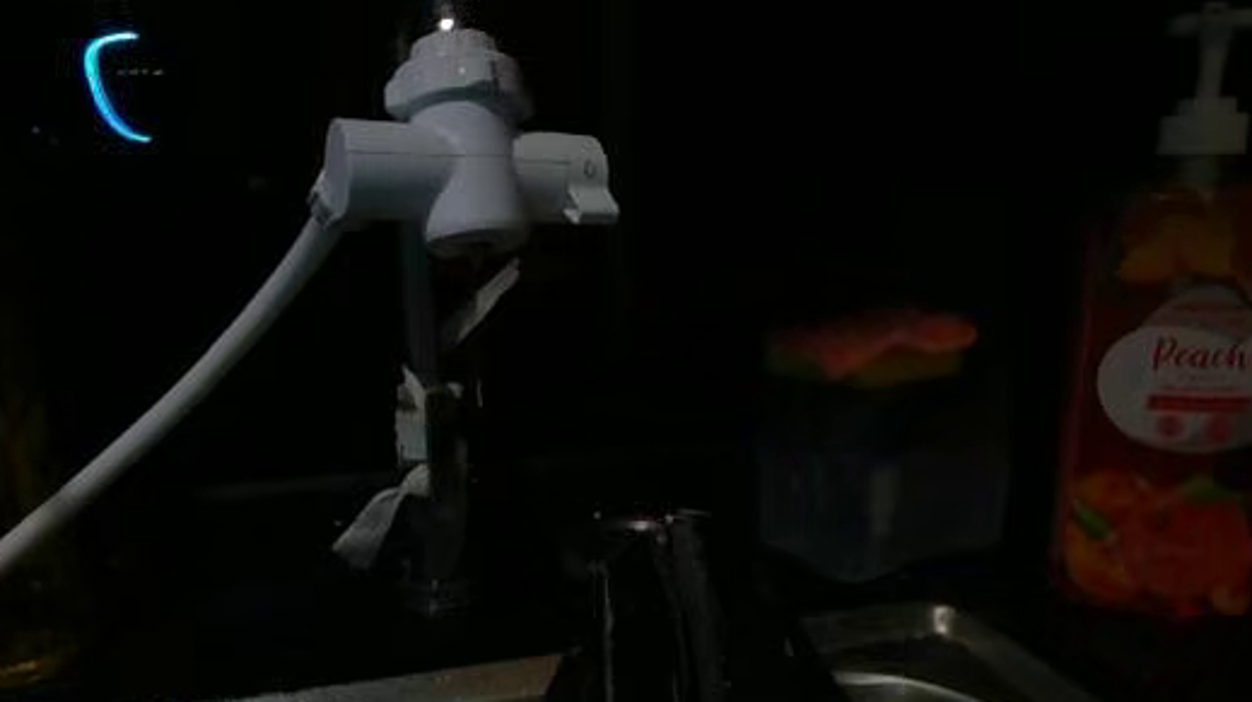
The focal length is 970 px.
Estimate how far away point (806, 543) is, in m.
0.52
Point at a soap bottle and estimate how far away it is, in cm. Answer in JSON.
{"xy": [1192, 273], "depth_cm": 41.2}
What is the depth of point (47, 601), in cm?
41.6
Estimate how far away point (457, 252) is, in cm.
28.4
